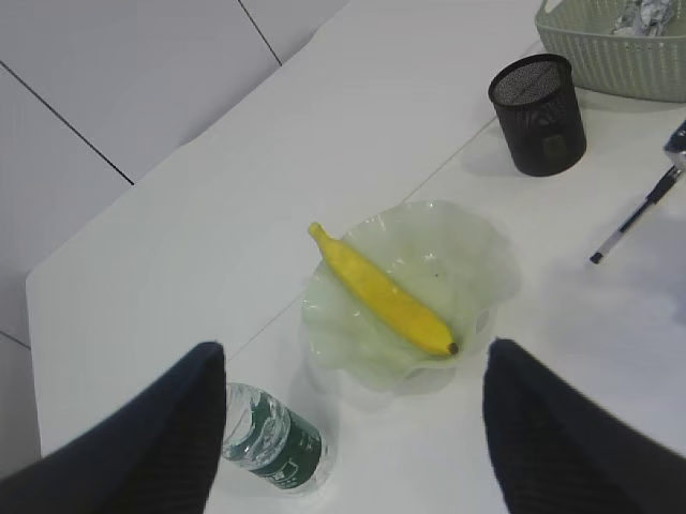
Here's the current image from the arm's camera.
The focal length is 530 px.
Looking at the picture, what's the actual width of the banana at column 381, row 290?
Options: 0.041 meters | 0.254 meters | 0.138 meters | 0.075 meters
0.041 meters
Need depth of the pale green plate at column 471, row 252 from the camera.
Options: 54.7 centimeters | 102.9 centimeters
54.7 centimeters
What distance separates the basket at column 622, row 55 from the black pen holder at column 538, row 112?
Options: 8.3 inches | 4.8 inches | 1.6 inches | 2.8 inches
4.8 inches
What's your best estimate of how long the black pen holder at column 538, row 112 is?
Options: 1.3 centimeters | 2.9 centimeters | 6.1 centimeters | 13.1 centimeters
13.1 centimeters
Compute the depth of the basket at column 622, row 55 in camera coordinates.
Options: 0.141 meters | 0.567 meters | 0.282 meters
0.567 meters
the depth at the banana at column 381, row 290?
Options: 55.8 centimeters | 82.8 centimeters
55.8 centimeters
